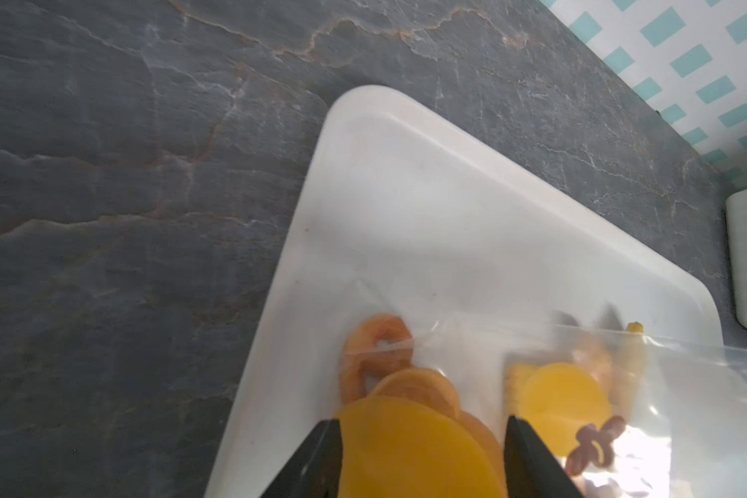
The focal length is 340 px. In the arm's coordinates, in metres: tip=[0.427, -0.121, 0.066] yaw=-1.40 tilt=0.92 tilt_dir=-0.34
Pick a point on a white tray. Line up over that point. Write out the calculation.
White tray: pixel (423, 216)
Spot straight below the gripper: (351, 415)
Offset right in the picture: about 0.032 m
Offset up in the picture: about 0.088 m
Picture right, in the arm's axes = (cos(yaw), sin(yaw)) = (cos(-1.40), sin(-1.40)) = (0.170, -0.985)
Picture up, in the arm's axes = (-sin(yaw), cos(yaw)) = (0.985, 0.170)
Move = offset right * picture right + offset up * picture up = 0.032 * (0.170, -0.985) + 0.088 * (0.985, 0.170) = (0.092, -0.017) m
Target = tip + move = (0.427, -0.121) + (0.092, -0.017) = (0.519, -0.138) m
Length of the move = sqrt(0.092^2 + (-0.017)^2) = 0.094 m
Lined up before the move (within 0.02 m)? 0.094 >= 0.02, so no
